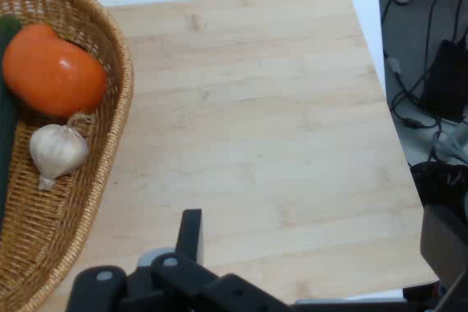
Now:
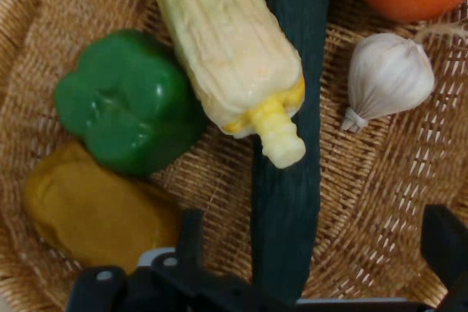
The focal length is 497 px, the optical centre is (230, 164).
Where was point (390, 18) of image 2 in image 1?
[53, 115]
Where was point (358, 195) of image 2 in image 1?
[54, 230]
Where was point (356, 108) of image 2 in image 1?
[41, 173]
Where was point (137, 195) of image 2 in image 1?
out of view
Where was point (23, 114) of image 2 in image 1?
out of view
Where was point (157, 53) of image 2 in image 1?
out of view
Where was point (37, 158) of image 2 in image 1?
out of view
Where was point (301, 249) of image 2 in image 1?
out of view
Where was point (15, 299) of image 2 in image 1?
out of view
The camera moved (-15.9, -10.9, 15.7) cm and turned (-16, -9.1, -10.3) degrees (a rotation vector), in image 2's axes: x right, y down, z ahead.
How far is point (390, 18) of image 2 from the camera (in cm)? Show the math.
Same point in image 1: (53, 115)
Lens distortion: small
With the camera's turn undone = (53, 115) rotated by (16, 9.1, 10.3) degrees = (153, -53)
Shift in x = 153 - 390 = -237 px
Pixels from centre = 153 - 230 = -77 px
Depth = (focal length · move right - pixels from centre · move ahead) / shift = (497 · (-15.9) - (-77) · 15.7) / (-237) = (-7902.3 - (-1208.9)) / (-237) = -6693.4 / (-237) = 28.2 cm
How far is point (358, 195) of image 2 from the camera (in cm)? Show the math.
Same point in image 1: (54, 230)
Lens distortion: small
With the camera's turn undone = (54, 230) rotated by (16, 9.1, 10.3) degrees = (141, 66)
Shift in x = 141 - 358 = -217 px
Pixels from centre = 141 - 230 = -89 px
Depth = (focal length · move right - pixels from centre · move ahead) / shift = (497 · (-15.9) - (-89) · 15.7) / (-217) = (-7902.3 - (-1397.3)) / (-217) = -6505 / (-217) = 30.0 cm
